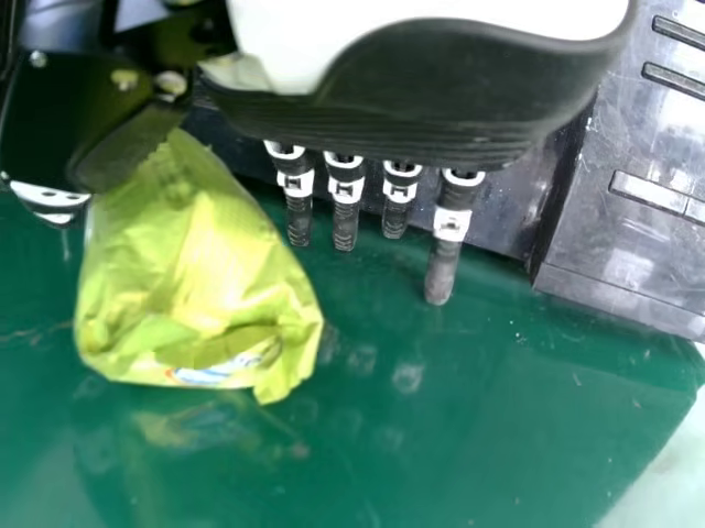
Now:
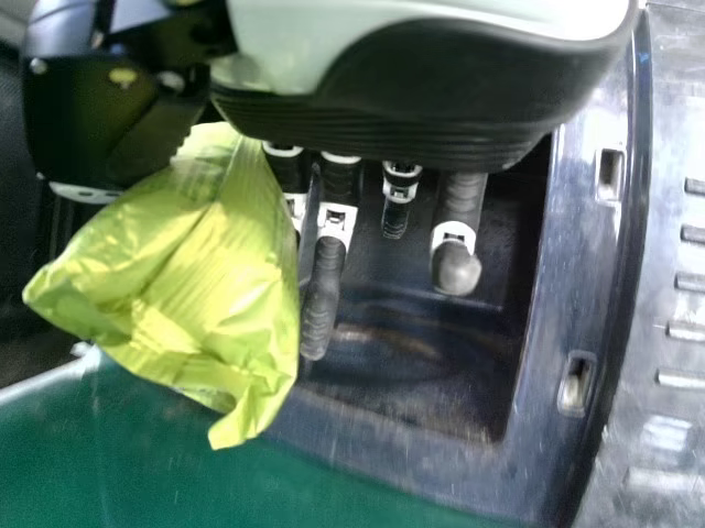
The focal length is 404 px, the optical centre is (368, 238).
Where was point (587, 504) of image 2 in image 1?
[569, 213]
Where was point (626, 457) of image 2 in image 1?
[609, 160]
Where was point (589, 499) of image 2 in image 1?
[572, 208]
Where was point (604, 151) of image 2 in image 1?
out of view
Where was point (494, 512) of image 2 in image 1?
[470, 239]
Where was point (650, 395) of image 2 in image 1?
[632, 95]
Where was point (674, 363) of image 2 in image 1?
[655, 68]
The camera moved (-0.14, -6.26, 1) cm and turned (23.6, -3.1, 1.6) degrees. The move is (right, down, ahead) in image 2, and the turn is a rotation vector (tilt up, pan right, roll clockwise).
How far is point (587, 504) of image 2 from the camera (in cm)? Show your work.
Same point in image 1: (569, 213)
Lens distortion: too large to triangulate
Estimated depth: about 12.7 cm
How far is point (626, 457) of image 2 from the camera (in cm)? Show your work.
Same point in image 1: (609, 160)
Lens distortion: too large to triangulate
Estimated depth: about 12.2 cm
